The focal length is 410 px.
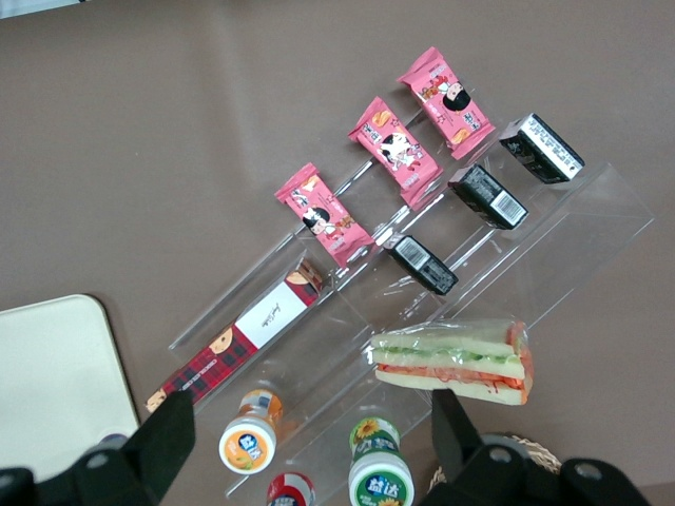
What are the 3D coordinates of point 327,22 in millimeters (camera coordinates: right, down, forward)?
(-19, -298, 519)

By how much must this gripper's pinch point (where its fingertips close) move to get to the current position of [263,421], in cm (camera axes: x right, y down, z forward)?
(-7.1, 11.8, 25.9)

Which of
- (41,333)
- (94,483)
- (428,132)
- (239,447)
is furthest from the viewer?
(41,333)

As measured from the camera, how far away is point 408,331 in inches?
15.10

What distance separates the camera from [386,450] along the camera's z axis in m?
0.361

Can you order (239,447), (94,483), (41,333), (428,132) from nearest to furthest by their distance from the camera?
(94,483), (239,447), (428,132), (41,333)

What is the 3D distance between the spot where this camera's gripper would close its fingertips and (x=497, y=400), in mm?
210

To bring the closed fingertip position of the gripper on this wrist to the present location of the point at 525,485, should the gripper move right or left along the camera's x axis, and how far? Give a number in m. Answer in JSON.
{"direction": "right", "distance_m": 0.050}

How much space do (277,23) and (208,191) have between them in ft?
0.772

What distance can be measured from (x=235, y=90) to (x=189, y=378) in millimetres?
365

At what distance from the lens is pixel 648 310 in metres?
0.553

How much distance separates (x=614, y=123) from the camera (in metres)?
0.527

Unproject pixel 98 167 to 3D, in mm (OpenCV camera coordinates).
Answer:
(-328, -117, 543)

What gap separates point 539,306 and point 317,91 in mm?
414

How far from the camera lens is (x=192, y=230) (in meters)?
0.551

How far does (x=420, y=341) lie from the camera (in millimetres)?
367

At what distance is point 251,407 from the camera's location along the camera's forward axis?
44.2 cm

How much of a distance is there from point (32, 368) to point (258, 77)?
516 mm

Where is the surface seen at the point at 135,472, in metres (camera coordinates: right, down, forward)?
(-0.052, 0.056, 0.102)

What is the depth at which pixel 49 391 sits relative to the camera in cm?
57.4

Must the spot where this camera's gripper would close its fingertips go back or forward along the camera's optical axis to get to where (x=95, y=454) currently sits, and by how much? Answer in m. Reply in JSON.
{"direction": "back", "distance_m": 0.059}

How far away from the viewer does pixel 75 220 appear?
0.551m

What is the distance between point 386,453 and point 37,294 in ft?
1.716

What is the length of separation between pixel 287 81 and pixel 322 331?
0.337 meters

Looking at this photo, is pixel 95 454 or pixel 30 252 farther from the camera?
pixel 30 252

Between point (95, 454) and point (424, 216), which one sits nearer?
point (95, 454)
